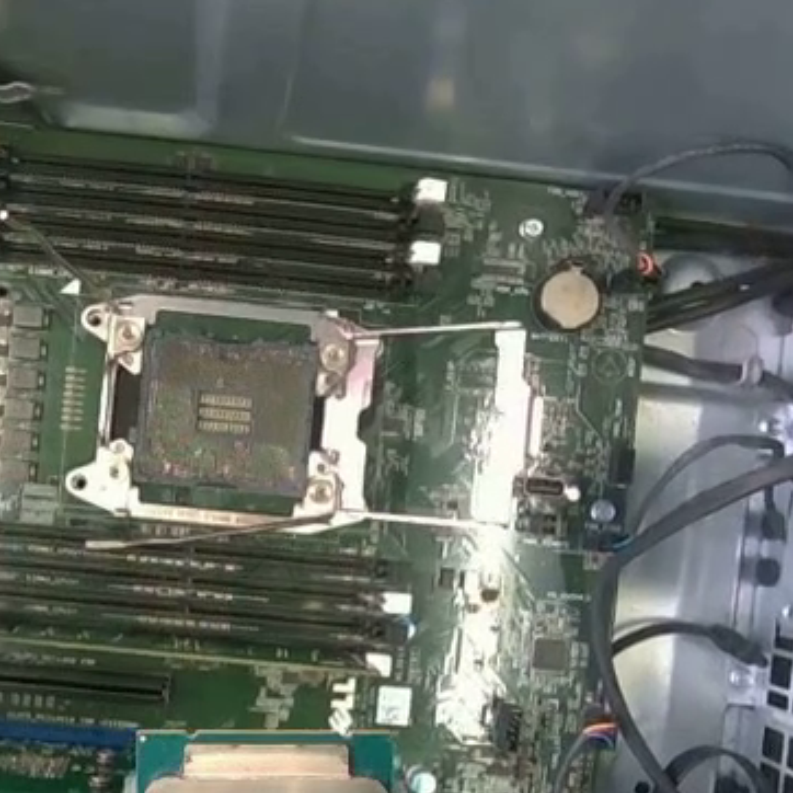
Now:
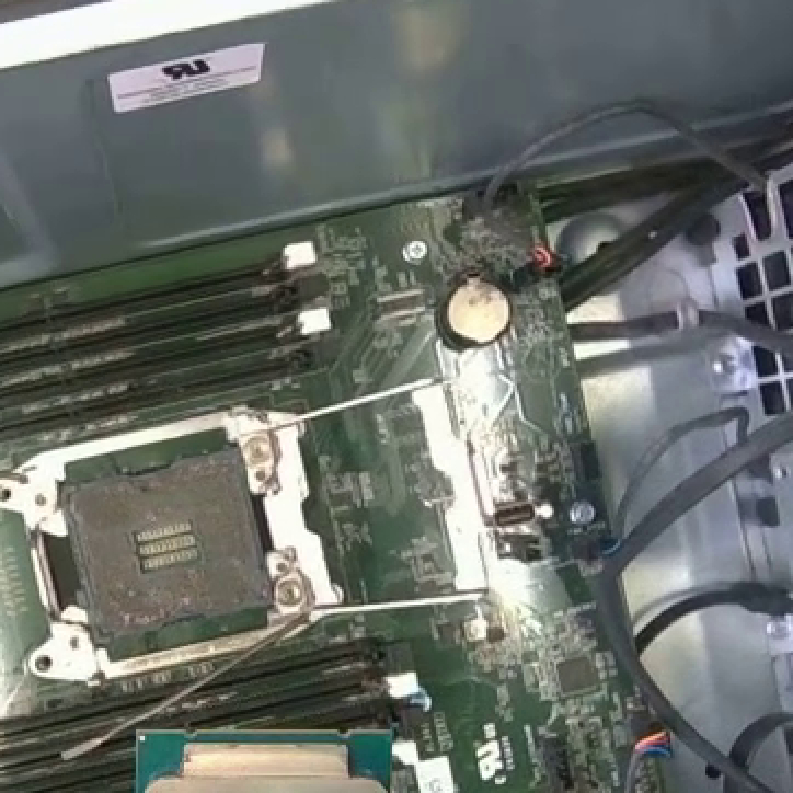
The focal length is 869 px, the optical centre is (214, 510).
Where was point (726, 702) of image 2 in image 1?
[673, 730]
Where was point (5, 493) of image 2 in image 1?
[96, 319]
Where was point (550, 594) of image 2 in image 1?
[550, 574]
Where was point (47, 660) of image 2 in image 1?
[82, 481]
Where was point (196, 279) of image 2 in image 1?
[329, 186]
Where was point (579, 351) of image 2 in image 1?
[645, 373]
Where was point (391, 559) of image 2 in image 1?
[419, 495]
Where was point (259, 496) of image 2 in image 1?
[322, 397]
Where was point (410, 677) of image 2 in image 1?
[405, 599]
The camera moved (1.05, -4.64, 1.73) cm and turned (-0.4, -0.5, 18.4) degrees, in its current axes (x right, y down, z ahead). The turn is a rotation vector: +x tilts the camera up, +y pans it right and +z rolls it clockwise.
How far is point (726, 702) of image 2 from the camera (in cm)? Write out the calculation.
Same point in image 1: (673, 730)
Lens distortion: small
With the camera's turn undone = (673, 730) rotated by (0.4, 0.5, -18.4) degrees = (727, 567)
Parallax in y = 567 - 702 = -135 px
Pixels from centre = 567 - 510 = 57 px
Depth = (focal length · move down - pixels from centre · move ahead) / parallax = (869 · (-4.64) - 57 · 1.73) / (-135) = (-4032.16 - 98.61) / (-135) = -4130.77 / (-135) = 30.6 cm
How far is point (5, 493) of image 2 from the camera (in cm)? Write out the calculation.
Same point in image 1: (96, 319)
Lens distortion: small
With the camera's turn undone = (96, 319) rotated by (0.4, 0.5, -18.4) degrees = (48, 359)
Parallax in y = 359 - 493 = -134 px
Pixels from centre = 359 - 510 = -151 px
Depth = (focal length · move down - pixels from centre · move ahead) / parallax = (869 · (-4.64) - (-151) · 1.73) / (-134) = (-4032.16 - (-261.23)) / (-134) = -3770.93 / (-134) = 28.1 cm
